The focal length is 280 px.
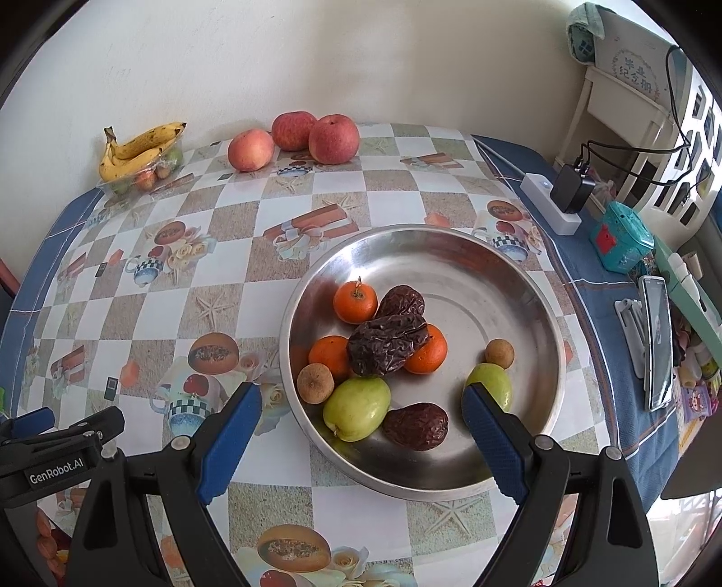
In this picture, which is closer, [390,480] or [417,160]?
[390,480]

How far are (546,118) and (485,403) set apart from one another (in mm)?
651

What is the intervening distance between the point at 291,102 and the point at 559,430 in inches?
24.03

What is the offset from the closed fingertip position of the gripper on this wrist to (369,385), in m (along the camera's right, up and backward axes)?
(0.005, -0.012, -0.043)

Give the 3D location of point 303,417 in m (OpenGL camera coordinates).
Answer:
(-0.035, -0.067, -0.162)

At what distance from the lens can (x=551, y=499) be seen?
43mm

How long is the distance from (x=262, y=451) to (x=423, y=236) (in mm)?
231

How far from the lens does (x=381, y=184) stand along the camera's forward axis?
319 mm

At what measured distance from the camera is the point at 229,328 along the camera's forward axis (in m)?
0.228

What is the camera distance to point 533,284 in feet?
0.716

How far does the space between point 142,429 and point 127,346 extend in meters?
0.094

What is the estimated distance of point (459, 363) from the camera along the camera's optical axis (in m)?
0.215

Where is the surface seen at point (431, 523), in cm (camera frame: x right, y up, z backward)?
(5.0, -15.0, -14.8)

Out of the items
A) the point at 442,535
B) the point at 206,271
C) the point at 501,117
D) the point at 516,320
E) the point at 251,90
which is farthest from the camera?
the point at 501,117

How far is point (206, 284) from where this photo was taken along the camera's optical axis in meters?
0.252

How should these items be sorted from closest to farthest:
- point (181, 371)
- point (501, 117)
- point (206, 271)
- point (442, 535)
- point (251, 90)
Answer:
point (442, 535) < point (181, 371) < point (206, 271) < point (251, 90) < point (501, 117)

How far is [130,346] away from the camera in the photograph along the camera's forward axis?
21.3 cm

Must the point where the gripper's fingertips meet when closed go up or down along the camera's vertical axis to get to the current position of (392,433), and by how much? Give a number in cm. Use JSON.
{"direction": "down", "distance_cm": 4.6}

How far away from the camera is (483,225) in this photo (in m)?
0.291

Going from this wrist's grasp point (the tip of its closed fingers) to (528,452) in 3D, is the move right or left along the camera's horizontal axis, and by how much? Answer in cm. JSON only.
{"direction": "right", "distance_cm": 4.8}

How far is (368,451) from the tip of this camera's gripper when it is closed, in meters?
0.075

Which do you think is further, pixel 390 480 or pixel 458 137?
pixel 458 137

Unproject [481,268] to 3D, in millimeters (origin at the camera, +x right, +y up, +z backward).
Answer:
(117, 40, -247)

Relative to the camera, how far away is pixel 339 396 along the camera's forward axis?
0.547ft

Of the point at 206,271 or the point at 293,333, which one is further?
the point at 206,271

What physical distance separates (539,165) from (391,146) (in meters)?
0.310

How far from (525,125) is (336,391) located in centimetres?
63.3
